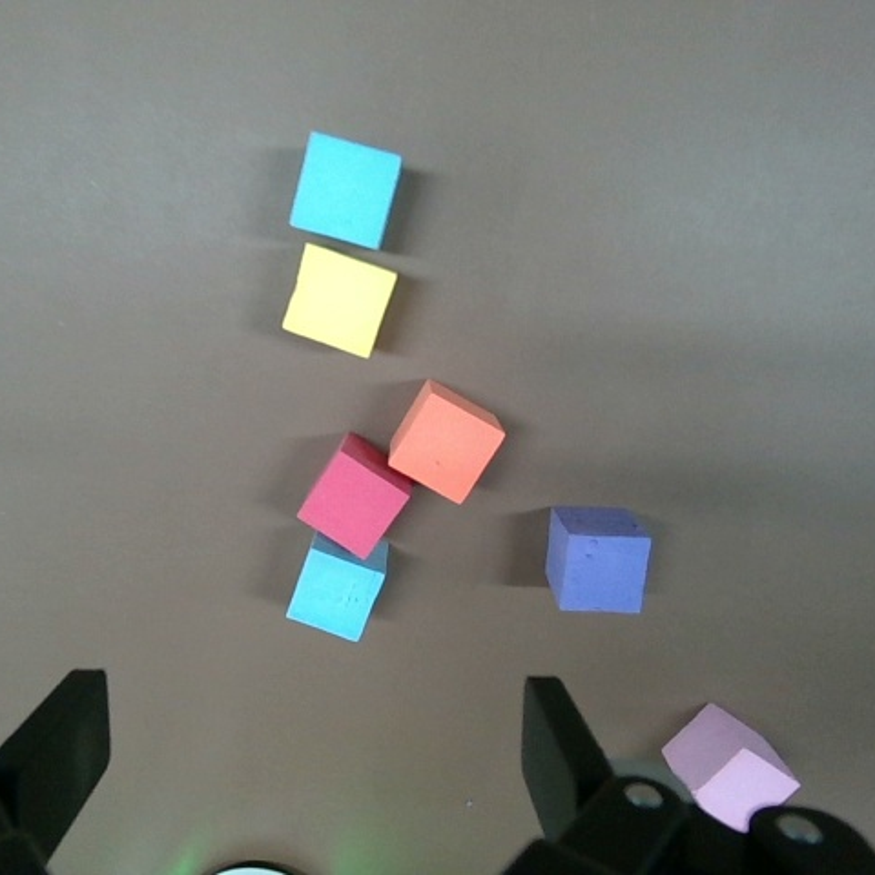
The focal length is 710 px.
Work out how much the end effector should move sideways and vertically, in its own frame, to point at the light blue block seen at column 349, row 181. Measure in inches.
0.1in to the right / 8.1in up.
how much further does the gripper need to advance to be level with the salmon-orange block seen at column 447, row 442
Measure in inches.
13.0in.
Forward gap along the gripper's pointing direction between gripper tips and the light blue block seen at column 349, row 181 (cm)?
30.4cm.
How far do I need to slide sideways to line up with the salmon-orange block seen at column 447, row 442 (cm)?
6.9cm to the right.
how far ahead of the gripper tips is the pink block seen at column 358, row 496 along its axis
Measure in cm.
34.3cm.
